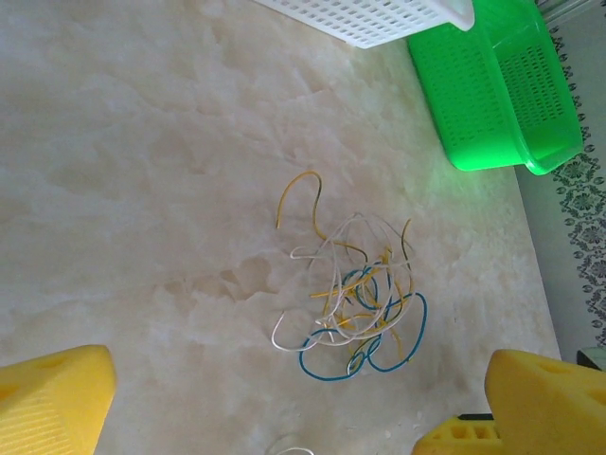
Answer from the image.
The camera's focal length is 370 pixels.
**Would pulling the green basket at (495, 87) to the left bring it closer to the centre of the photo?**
Yes

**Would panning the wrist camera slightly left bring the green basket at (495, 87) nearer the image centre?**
No

